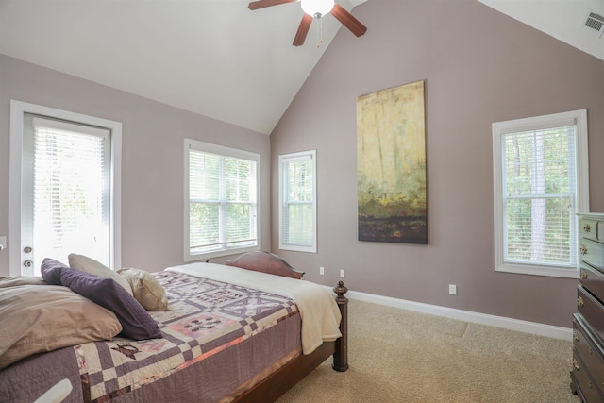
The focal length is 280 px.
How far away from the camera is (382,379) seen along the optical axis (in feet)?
7.11

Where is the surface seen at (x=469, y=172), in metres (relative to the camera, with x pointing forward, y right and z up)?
(3.30, 1.96, 0.34)

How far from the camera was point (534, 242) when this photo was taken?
2.97 metres

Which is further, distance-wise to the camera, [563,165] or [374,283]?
[374,283]

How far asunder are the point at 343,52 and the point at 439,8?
4.40ft

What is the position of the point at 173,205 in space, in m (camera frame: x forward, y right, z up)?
(3.67, -1.67, -0.05)

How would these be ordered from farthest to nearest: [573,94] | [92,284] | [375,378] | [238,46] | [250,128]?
[250,128], [238,46], [573,94], [375,378], [92,284]

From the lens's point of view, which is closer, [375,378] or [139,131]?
[375,378]

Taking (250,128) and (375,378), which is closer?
(375,378)

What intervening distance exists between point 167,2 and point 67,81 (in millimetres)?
1260

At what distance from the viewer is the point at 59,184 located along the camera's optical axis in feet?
9.07

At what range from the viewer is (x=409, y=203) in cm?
365

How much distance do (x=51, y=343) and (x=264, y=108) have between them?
4099 mm

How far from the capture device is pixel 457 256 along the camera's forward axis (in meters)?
3.37

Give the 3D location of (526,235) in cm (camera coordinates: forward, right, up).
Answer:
(302, 240, -36)

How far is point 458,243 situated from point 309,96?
3112 mm

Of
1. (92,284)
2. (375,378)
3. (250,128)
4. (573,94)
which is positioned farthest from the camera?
(250,128)

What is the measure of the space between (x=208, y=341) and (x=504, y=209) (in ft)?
10.7

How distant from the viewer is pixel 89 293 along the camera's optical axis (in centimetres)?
137

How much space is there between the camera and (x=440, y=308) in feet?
11.4

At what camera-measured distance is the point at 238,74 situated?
3895mm

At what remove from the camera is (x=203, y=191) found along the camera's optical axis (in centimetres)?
411

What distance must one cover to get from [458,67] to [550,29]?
2.74 feet
